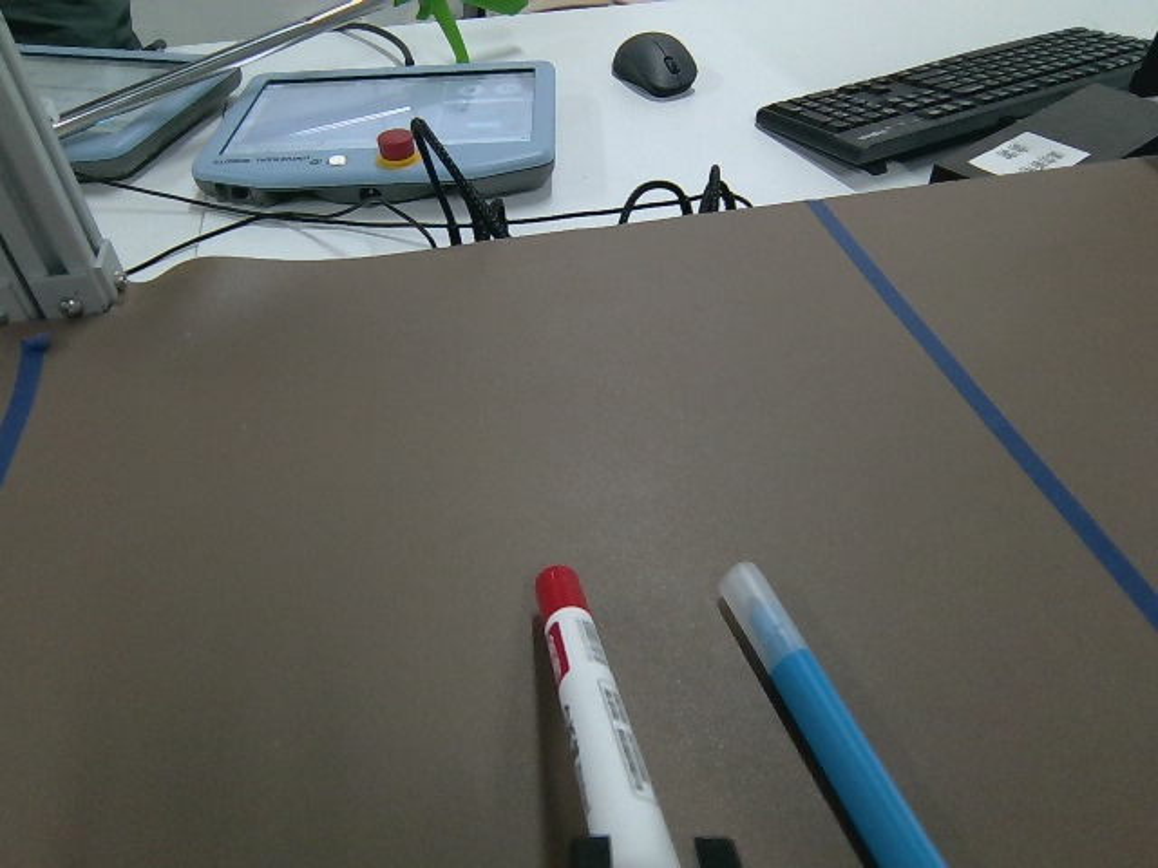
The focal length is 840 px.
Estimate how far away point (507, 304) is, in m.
0.41
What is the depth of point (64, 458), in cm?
33.8
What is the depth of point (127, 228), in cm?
67.6
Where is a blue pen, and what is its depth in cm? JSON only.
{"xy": [891, 830], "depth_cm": 21.7}
